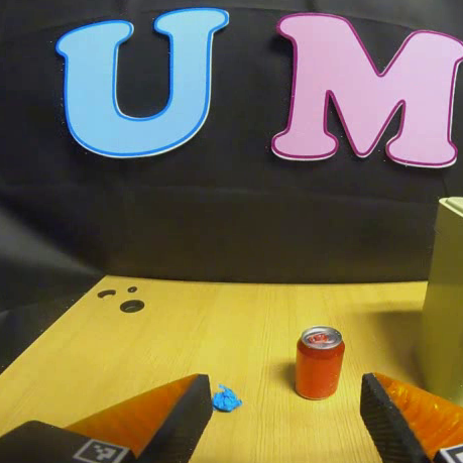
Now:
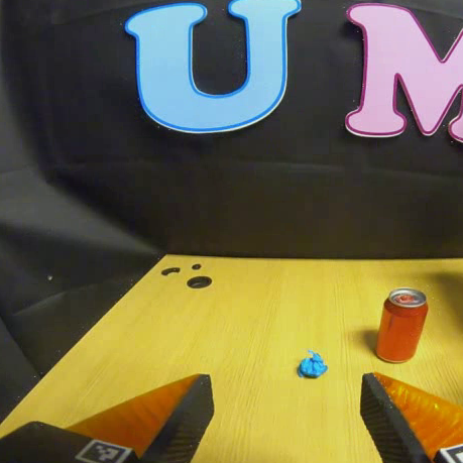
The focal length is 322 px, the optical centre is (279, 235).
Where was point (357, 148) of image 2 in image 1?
[286, 172]
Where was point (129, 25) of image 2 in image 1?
[60, 45]
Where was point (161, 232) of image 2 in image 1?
[97, 253]
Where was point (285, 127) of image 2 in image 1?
[212, 150]
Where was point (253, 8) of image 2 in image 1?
[179, 24]
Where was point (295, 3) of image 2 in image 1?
[222, 17]
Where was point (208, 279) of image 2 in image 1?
[141, 303]
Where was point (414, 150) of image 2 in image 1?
[347, 173]
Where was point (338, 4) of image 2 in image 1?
[270, 16]
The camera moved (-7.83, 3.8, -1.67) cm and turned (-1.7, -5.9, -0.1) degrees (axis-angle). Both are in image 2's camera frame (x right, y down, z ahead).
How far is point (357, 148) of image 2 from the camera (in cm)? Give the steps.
Match in image 1: (286, 172)
Lens distortion: too large to triangulate
Depth: about 58.1 cm
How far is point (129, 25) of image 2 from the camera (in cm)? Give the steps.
Match in image 1: (60, 45)
Lens distortion: too large to triangulate
Depth: about 45.9 cm
